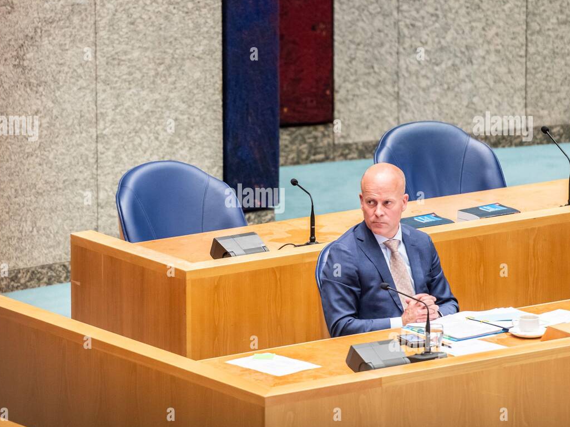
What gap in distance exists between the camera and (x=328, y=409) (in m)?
6.32

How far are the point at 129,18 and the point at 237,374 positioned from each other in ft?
21.9

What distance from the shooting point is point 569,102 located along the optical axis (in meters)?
21.5

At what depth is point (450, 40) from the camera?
800 inches

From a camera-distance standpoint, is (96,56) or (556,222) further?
(96,56)

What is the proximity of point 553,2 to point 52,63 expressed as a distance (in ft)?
28.0

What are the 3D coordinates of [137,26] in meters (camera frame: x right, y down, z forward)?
(-0.84, -1.06, 13.93)

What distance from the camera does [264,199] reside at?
1533 cm

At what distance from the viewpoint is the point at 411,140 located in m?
12.2

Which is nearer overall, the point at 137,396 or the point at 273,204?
the point at 137,396

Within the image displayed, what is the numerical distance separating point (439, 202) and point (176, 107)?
3186 millimetres

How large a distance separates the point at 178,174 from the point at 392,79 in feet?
30.9

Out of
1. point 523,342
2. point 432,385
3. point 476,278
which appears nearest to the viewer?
point 432,385

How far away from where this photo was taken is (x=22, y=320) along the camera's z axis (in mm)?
7649

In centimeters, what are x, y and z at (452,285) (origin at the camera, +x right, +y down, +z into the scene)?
(69, 30, 1013)

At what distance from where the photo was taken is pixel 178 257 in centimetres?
975

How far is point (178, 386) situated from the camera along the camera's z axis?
6600 millimetres

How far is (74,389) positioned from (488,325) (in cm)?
171

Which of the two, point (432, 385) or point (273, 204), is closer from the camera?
point (432, 385)

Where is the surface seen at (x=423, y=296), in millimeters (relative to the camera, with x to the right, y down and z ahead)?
(469, 284, 8333)

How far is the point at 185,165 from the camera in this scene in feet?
35.7

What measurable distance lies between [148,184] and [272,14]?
14.4ft

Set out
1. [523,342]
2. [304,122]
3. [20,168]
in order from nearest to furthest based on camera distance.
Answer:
[523,342] → [20,168] → [304,122]
